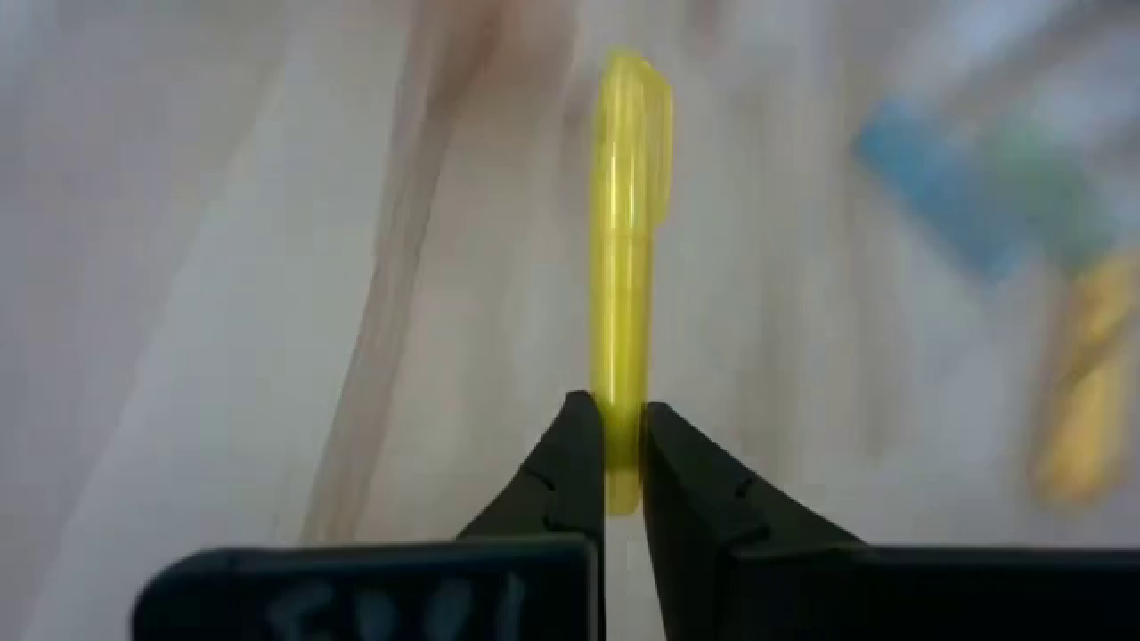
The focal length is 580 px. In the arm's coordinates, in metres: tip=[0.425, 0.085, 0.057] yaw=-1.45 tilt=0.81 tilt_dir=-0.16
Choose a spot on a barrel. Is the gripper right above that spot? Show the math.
Barrel: at (620, 444)
Going straight down, the gripper lands at: (567, 467)
Error right in the image ~ -0.005 m (as if seen from straight overhead; perspective puts the point's pixel right of the landing spot)
Error up in the image ~ -0.005 m (as if seen from straight overhead; perspective puts the point's pixel above the landing spot)
Image right, in the arm's axes = (cos(yaw), sin(yaw)) = (cos(-1.45), sin(-1.45)) = (0.121, -0.993)
Image up, in the arm's axes = (-sin(yaw), cos(yaw)) = (0.993, 0.121)
Move = error right * image right + error up * image up = -0.005 * (0.121, -0.993) + (-0.005) * (0.993, 0.121) = (-0.006, 0.004) m
New position = tip + move = (0.425, 0.085) + (-0.006, 0.004) = (0.419, 0.089) m
Length of the move = sqrt((-0.006)**2 + 0.004**2) = 0.007 m
Lined up (within 0.02 m)? 0.007 < 0.02, so yes
